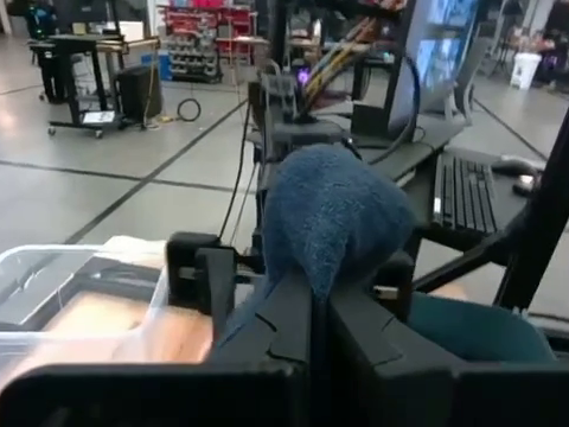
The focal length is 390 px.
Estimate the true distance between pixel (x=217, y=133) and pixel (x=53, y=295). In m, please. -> 3.68
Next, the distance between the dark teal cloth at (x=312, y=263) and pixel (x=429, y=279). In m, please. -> 0.54
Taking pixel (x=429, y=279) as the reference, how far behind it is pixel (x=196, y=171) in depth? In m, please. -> 2.68
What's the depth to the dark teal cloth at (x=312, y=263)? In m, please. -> 0.10
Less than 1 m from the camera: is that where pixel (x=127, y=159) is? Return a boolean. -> False
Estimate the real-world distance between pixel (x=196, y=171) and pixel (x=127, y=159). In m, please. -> 0.65
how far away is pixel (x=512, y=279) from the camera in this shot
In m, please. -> 0.54
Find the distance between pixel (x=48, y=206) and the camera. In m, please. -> 2.64
